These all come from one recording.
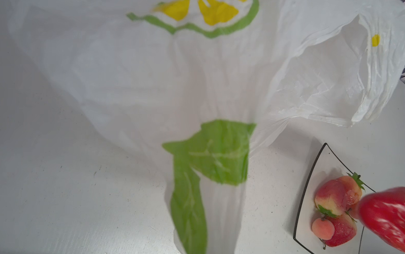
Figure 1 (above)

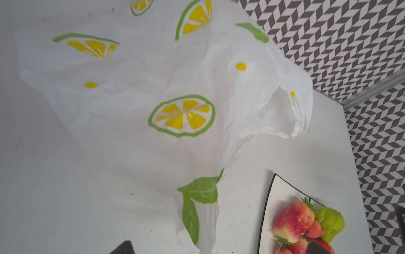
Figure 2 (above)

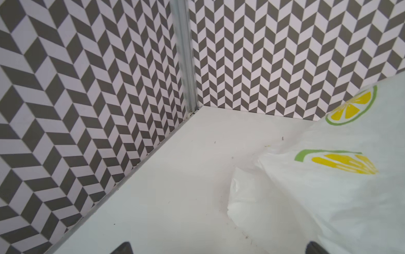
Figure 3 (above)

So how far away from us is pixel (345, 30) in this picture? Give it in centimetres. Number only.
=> 36.0
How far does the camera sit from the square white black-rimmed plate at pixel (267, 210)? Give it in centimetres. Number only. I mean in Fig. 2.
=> 39.3
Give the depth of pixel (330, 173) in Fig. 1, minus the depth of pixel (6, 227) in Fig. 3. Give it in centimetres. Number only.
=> 17.9
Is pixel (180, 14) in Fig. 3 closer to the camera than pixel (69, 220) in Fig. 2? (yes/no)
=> no
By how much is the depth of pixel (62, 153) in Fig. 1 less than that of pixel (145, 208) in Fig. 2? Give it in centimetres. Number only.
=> 6.4
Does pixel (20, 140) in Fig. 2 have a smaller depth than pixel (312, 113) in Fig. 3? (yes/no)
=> yes
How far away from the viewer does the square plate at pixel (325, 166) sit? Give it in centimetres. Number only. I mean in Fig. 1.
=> 39.9
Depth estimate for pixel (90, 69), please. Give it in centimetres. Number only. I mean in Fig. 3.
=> 29.7
